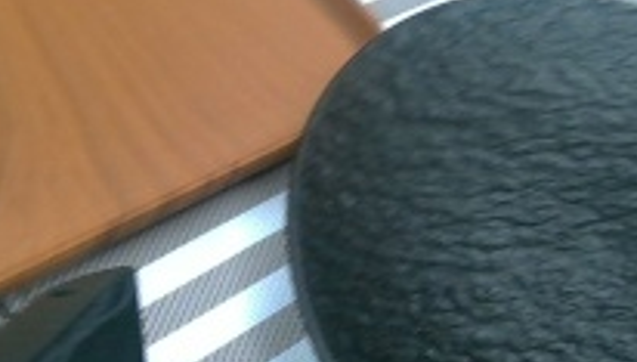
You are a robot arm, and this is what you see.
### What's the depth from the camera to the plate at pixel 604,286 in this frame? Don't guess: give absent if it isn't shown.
20.2 cm

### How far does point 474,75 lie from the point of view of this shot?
23.7 cm

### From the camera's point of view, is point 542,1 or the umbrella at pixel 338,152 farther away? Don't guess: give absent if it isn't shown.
absent

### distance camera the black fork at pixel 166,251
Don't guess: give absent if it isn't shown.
absent

